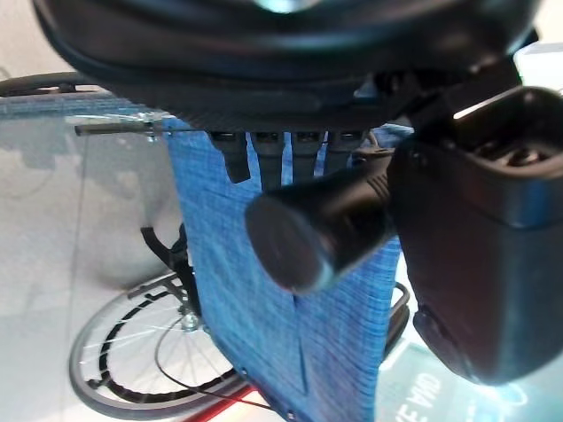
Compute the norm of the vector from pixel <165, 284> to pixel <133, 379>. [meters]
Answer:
Approximately 0.314 meters.
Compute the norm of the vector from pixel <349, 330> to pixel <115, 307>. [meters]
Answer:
Approximately 0.748 meters.
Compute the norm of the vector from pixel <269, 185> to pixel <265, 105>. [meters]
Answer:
Approximately 0.089 meters.
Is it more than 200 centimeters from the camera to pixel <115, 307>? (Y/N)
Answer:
N.
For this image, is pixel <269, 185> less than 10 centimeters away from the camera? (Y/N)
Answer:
N.
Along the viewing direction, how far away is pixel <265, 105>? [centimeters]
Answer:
The camera is 6.1 centimeters from pixel <265, 105>.
